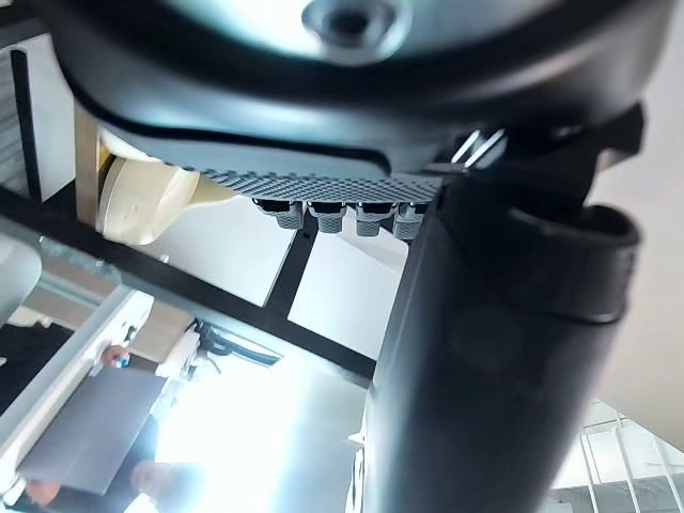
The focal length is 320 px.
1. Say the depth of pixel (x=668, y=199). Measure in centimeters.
roughly 30.6cm
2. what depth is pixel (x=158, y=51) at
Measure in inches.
roughly 1.5in
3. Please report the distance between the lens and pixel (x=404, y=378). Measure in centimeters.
roughly 6.2cm
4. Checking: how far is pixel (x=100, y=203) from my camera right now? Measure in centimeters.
roughly 20.3cm
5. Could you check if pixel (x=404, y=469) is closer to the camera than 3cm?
no
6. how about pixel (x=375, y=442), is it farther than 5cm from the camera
yes
